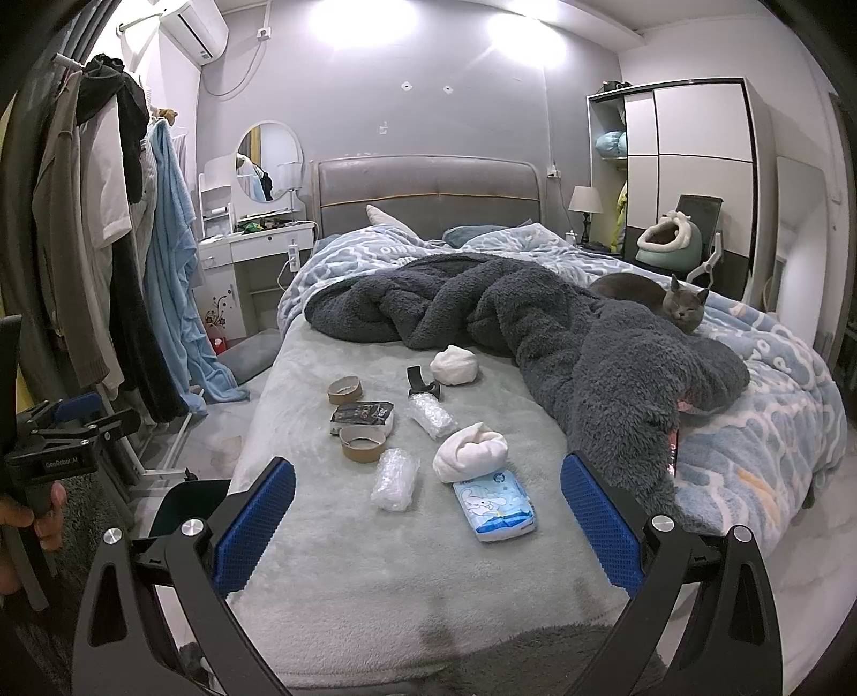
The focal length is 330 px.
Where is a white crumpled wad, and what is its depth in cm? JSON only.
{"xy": [472, 450], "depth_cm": 28.5}
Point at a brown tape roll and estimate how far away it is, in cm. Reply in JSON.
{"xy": [365, 442], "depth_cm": 35.1}
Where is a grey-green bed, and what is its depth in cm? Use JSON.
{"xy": [332, 562], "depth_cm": 22.4}
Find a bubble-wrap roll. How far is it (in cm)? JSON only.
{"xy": [395, 478], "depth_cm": 28.6}
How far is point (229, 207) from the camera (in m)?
1.606
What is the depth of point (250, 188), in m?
1.636
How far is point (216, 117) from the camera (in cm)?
135.7
